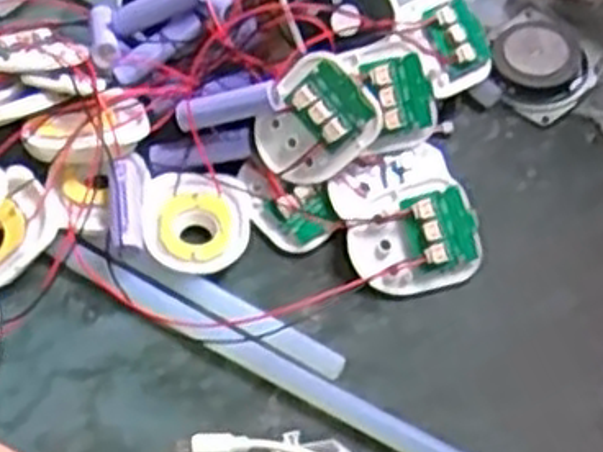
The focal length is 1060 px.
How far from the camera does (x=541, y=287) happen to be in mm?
486

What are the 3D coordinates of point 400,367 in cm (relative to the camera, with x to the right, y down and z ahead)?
(4.4, 6.2, 46.8)

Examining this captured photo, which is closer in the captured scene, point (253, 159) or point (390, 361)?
point (390, 361)

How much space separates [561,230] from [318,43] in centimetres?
14.4

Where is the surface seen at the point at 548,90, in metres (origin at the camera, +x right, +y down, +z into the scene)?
(0.124, -0.068, 0.537)

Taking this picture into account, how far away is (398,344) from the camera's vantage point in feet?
1.558

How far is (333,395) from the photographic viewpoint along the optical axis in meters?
0.460

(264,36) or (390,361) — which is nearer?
(390,361)

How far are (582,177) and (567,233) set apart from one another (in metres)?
0.033

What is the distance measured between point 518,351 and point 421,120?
0.116m

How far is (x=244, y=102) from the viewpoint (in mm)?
495

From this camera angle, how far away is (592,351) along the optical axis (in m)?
0.469

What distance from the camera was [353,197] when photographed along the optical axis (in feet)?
1.652

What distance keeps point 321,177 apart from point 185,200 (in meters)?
0.066

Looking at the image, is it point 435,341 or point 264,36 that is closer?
point 435,341

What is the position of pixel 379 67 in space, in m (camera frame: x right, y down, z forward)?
(0.036, -0.073, 0.494)

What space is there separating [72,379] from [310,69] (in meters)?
0.176

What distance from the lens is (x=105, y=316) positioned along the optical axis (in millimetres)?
486

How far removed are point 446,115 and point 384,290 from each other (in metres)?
0.106

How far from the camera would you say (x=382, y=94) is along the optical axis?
49.3 cm

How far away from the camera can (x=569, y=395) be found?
0.460 metres
